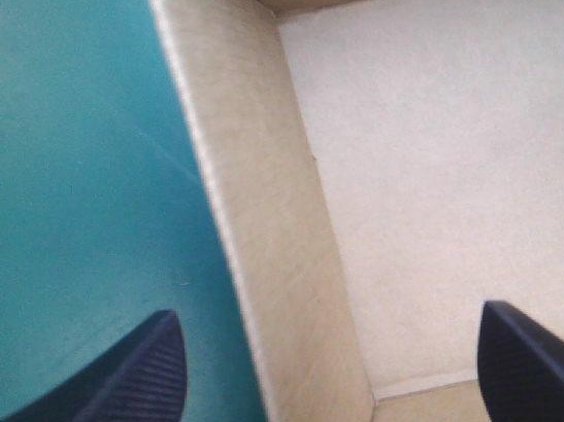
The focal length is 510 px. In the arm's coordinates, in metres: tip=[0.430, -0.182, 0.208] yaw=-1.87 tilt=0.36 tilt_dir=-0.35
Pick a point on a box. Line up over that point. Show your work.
Box: pixel (420, 154)
Where the gripper would land: (324, 272)
Offset right in the picture ≈ 0.048 m
Offset up in the picture ≈ 0.057 m
Picture right, in the arm's axes = (cos(yaw), sin(yaw)) = (cos(-1.87), sin(-1.87)) = (-0.295, -0.956)
Picture up, in the arm's axes = (-sin(yaw), cos(yaw)) = (0.956, -0.295)
Move = offset right × picture right + offset up × picture up = 0.048 × (-0.295, -0.956) + 0.057 × (0.956, -0.295) = (0.040, -0.063) m
Target = tip + move = (0.430, -0.182) + (0.040, -0.063) = (0.470, -0.245) m
Length of the move = √(0.040² + (-0.063)²) = 0.075 m
Lined up already (within 0.02 m)? 0.075 ≥ 0.02, so no
